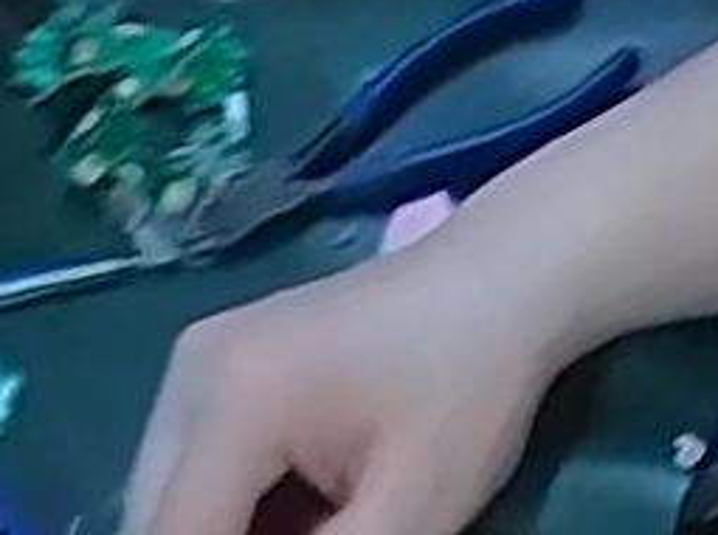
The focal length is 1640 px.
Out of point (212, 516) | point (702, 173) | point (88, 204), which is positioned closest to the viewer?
point (212, 516)

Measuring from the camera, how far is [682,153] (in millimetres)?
421

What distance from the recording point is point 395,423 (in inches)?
14.94

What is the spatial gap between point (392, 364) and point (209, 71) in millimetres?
159

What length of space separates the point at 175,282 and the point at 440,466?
12.1 cm

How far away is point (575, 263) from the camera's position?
1.315ft

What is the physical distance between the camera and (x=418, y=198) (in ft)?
1.585

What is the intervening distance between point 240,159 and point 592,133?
0.109 meters

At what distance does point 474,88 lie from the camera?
0.507 metres

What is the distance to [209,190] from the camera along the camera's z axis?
1.581 ft

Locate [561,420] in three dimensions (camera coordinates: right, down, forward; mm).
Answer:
(53, 40, 427)

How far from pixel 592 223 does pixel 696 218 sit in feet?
0.091

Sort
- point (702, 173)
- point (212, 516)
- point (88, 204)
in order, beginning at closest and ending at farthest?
point (212, 516), point (702, 173), point (88, 204)

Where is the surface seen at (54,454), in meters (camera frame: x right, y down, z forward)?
(-0.082, 0.051, 0.442)

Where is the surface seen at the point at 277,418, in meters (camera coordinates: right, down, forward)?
(-0.019, 0.035, 0.377)

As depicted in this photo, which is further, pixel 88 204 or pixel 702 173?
pixel 88 204

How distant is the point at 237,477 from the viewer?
375 millimetres

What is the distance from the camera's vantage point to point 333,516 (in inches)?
14.80

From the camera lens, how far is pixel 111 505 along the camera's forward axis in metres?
0.433

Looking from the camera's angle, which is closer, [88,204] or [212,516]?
[212,516]

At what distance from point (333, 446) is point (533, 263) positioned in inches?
2.71

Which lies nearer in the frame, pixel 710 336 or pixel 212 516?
pixel 212 516
